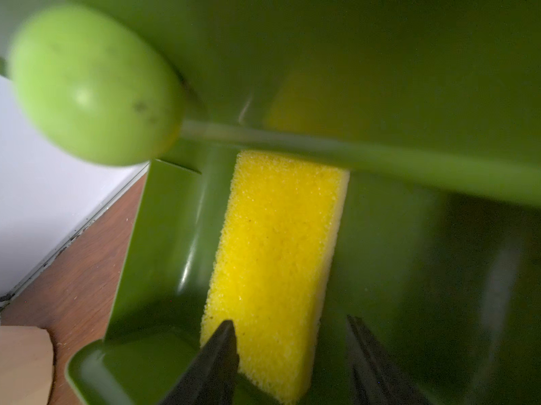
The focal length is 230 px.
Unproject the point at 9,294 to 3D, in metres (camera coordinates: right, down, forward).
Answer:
(-0.543, 0.178, 0.492)

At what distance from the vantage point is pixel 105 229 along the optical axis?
423 millimetres

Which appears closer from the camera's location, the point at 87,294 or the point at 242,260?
the point at 242,260

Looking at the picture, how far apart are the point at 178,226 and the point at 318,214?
0.341 ft

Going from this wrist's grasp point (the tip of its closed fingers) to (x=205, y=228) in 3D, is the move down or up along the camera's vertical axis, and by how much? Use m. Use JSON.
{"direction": "up", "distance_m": 0.032}

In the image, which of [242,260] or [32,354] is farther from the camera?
[32,354]

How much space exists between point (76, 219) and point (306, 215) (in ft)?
1.560

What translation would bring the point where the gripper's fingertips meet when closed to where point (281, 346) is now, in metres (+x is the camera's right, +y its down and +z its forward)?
(0.002, 0.022, 0.027)

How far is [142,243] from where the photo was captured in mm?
151

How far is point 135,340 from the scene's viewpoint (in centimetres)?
15.1

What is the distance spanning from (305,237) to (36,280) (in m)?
0.628

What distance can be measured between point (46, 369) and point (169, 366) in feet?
1.217

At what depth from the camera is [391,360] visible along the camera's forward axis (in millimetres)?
69

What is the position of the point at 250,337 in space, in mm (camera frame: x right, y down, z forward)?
(-11, 72, 130)

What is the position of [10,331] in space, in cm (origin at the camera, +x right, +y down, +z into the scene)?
(-39.4, 18.2, 35.9)

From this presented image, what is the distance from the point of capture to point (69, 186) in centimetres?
36.9

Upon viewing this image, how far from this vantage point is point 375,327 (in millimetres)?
112

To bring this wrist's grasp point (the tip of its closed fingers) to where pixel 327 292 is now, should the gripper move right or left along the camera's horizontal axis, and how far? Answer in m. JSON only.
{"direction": "right", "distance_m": 0.029}

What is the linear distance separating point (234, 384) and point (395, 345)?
2.94 inches

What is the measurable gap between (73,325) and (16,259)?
0.618 feet

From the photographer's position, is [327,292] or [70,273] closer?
[327,292]

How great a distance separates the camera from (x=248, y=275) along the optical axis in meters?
0.134

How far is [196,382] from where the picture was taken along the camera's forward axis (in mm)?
68

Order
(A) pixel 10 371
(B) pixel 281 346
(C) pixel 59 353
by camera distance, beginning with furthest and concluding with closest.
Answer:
(C) pixel 59 353 > (A) pixel 10 371 > (B) pixel 281 346

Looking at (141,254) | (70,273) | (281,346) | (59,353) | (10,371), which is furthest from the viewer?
(70,273)

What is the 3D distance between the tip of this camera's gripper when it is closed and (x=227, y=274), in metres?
0.054

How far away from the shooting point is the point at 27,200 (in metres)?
0.362
